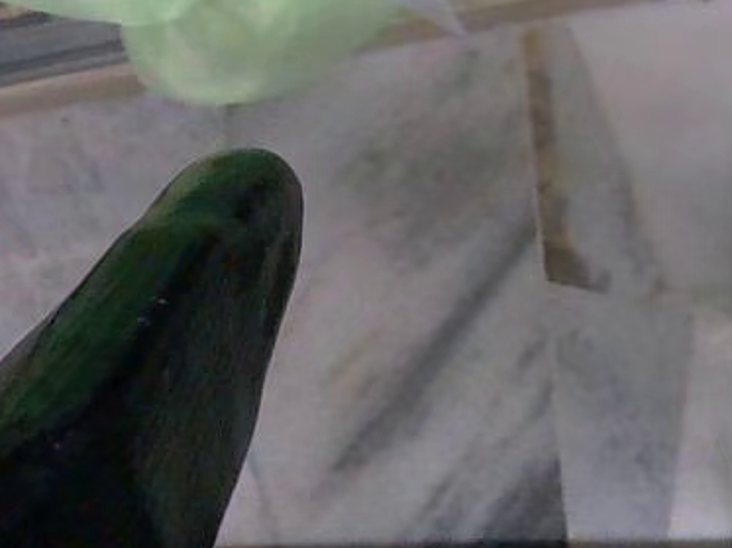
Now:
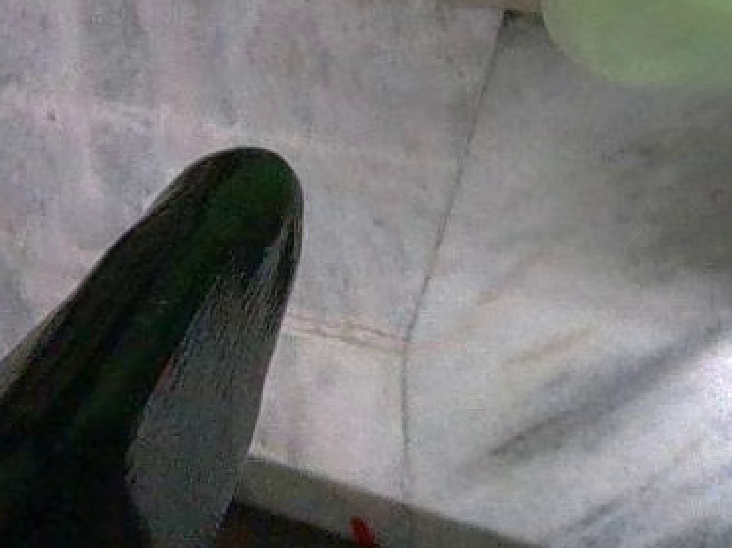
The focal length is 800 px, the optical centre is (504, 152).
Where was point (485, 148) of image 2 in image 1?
hidden
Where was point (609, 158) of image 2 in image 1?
[347, 173]
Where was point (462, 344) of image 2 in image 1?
[282, 381]
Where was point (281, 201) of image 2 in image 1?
on the gripper
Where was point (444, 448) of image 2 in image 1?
[298, 482]
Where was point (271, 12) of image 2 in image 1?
[35, 145]
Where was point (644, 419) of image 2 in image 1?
[448, 393]
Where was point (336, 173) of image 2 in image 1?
hidden
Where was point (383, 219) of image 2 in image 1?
hidden
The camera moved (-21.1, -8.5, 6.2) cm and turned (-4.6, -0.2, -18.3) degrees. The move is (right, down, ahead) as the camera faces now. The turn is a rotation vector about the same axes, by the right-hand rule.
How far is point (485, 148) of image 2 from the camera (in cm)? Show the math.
Match in image 1: hidden, so can't triangulate
Depth by eye ≈ 66.7 cm
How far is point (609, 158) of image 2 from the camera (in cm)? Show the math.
Match in image 1: (347, 173)
Lens distortion: small
Corrected for the turn = (347, 173) rotated by (4.6, 0.2, 18.3) degrees = (361, 60)
Shift in x = 361 - 609 = -248 px
Pixels from centre = 361 - 504 = -143 px
Depth = (focal length × move right - pixels from centre × move ahead) / shift = (800 × (-21.1) - (-143) × 6.2) / (-248) = (-16880 - (-886.6)) / (-248) = -15993.4 / (-248) = 64.5 cm
